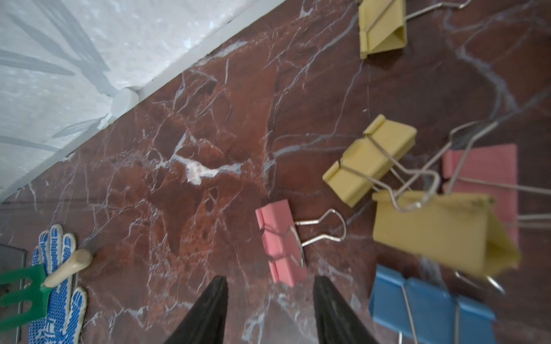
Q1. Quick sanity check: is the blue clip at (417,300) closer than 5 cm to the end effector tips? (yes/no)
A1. no

